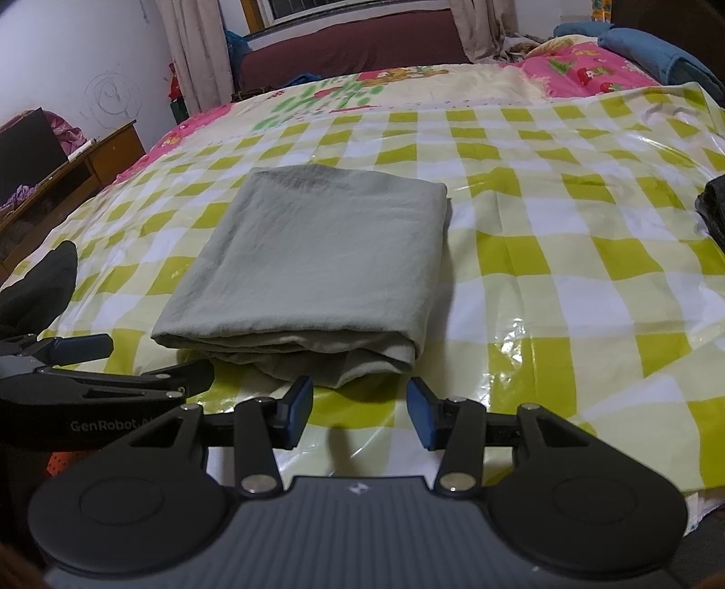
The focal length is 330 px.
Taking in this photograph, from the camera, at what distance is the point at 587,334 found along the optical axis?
0.607 ft

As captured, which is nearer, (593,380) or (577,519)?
(577,519)

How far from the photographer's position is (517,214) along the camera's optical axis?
283 millimetres

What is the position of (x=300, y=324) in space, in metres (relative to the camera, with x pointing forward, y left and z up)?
(0.176, 0.030, -0.011)

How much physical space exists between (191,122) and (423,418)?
5.036ft

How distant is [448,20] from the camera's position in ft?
4.81

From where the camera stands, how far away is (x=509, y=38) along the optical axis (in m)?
1.46

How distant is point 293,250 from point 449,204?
0.16 m

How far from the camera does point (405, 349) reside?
0.16 meters

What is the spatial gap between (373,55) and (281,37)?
2.417 feet

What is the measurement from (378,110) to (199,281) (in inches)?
22.27

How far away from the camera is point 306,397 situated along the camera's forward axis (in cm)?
11.9

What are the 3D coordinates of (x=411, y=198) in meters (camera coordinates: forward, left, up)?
(0.287, -0.047, 0.093)

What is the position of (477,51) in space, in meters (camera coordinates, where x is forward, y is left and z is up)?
(1.535, -0.732, 1.535)

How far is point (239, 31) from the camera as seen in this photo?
1790mm

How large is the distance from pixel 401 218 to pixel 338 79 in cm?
110.6

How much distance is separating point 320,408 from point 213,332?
3.11 inches

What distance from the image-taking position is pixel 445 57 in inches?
63.88

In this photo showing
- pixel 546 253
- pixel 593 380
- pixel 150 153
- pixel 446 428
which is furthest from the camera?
pixel 150 153

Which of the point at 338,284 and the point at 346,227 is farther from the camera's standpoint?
the point at 346,227

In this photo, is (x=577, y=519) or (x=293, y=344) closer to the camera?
(x=577, y=519)

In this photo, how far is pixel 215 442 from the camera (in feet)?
0.28

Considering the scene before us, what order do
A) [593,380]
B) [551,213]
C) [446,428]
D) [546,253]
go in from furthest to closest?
1. [551,213]
2. [546,253]
3. [593,380]
4. [446,428]
